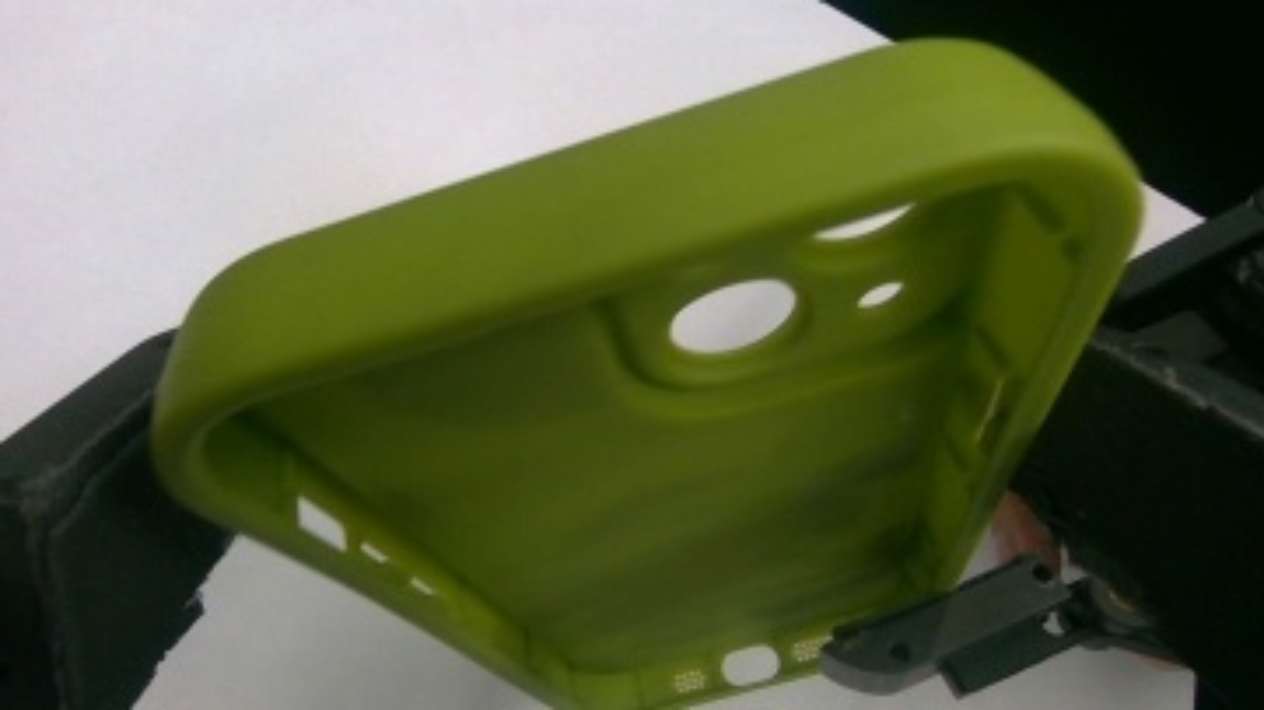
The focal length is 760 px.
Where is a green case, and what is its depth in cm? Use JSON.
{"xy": [628, 491], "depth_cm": 8.8}
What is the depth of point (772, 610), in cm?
14.6
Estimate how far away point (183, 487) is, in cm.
6.0
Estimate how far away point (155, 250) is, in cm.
22.9
